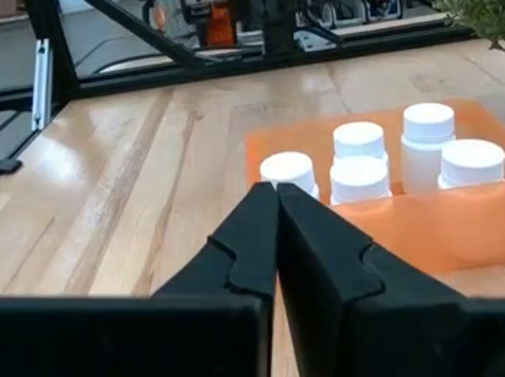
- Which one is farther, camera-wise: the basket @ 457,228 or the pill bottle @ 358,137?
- I'd go with the pill bottle.
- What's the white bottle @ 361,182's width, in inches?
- About 1.4 inches, judging by the image.
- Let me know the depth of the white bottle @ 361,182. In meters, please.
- Roughly 0.282 meters from the viewpoint.
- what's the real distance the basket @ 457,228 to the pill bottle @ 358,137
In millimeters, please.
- I get 83 millimeters.
